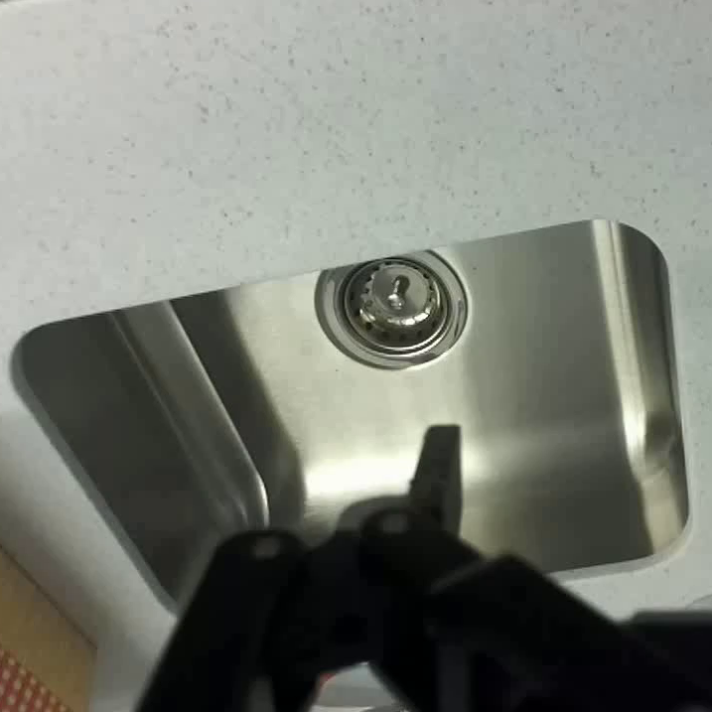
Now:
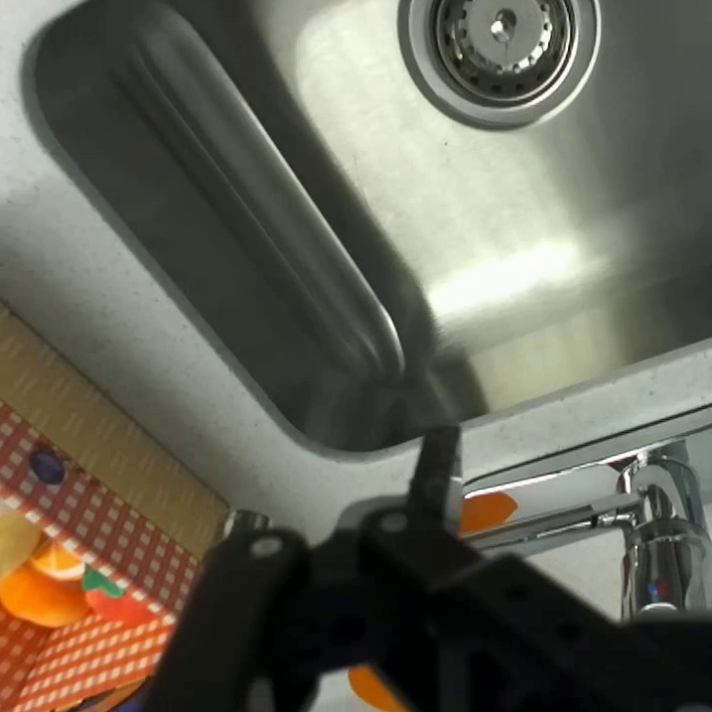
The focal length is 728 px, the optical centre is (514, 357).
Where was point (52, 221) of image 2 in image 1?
[6, 438]
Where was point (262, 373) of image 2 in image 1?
[151, 551]
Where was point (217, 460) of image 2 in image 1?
[96, 612]
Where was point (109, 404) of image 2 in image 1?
[13, 565]
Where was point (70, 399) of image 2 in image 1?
out of view
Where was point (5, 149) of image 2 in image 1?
out of view
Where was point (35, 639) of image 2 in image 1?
out of view
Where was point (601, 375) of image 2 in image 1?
hidden
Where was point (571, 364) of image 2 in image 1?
hidden
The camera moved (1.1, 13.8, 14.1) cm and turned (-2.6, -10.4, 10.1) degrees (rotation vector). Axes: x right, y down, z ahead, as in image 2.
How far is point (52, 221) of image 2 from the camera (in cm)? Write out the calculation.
In image 1: (6, 438)
Lens distortion: small
Corrected for the turn = (6, 438) rotated by (2.6, 10.4, -10.1) degrees = (200, 466)
Shift in y = 466 − 221 = 245 px
Pixels from centre = 466 − 357 = 109 px
Depth = (focal length × move down − pixels from centre × move ahead) / shift = (728 × 13.8 − 109 × 14.1) / 245 = (10046.4 − 1536.9) / 245 = 8509.5 / 245 = 34.7 cm
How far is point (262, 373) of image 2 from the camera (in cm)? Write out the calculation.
In image 1: (151, 551)
Lens distortion: small
Corrected for the turn = (151, 551) rotated by (2.6, 10.4, -10.1) degrees = (339, 550)
Shift in y = 550 − 373 = 177 px
Pixels from centre = 550 − 357 = 193 px
Depth = (focal length × move down − pixels from centre × move ahead) / shift = (728 × 13.8 − 193 × 14.1) / 177 = (10046.4 − 2721.3) / 177 = 7325.1 / 177 = 41.4 cm
